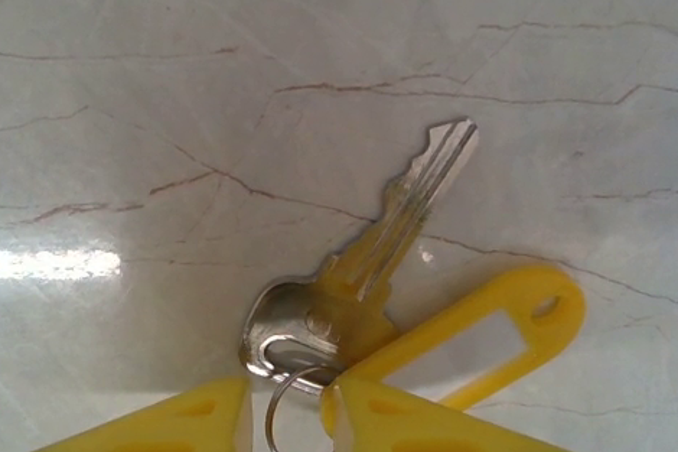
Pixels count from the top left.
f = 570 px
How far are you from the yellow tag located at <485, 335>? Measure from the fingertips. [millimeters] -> 35 mm.
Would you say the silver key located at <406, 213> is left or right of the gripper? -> Right.
